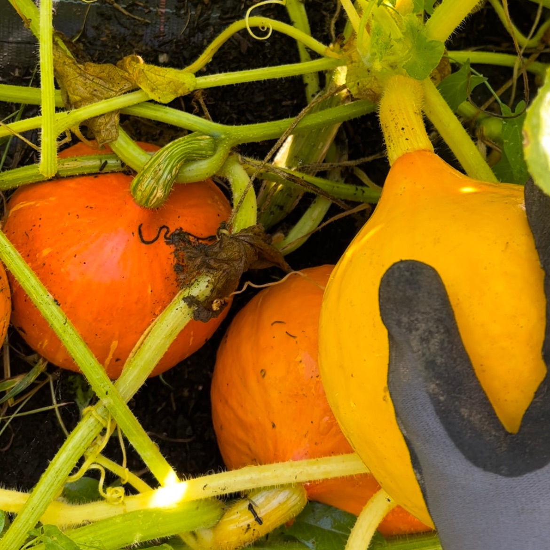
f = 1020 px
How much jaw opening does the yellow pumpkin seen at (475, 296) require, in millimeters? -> It measures about 110mm.
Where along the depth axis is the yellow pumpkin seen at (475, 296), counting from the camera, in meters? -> That's 0.490m.
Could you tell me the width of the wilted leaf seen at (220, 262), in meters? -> Somewhere near 0.045m.
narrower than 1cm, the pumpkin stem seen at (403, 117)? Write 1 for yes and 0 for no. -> 0
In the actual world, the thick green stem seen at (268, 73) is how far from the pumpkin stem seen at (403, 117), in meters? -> I get 0.099m.
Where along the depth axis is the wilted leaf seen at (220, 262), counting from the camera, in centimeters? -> About 59.5cm.
